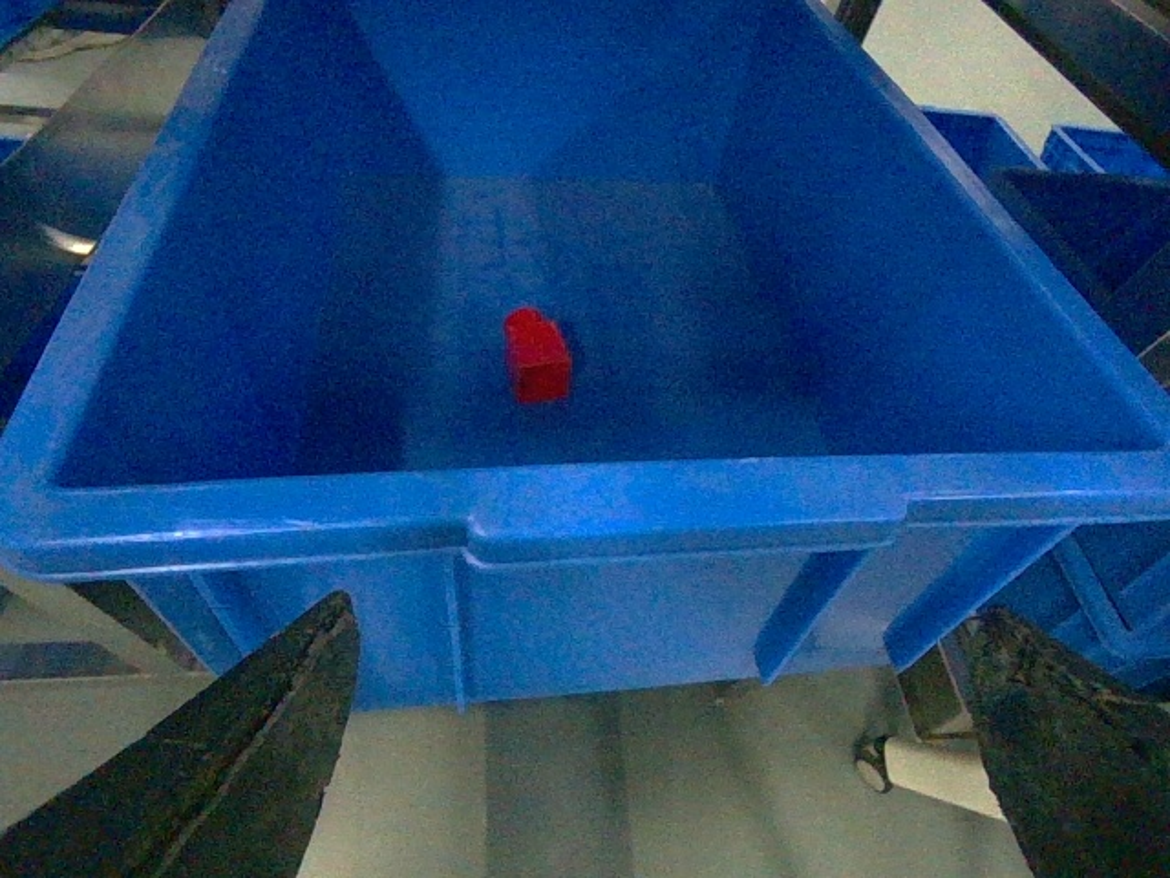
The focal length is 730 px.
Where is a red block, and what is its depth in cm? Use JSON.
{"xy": [538, 352], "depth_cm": 42.9}
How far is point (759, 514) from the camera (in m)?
0.195
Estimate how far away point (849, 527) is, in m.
0.199
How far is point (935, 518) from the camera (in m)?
0.212
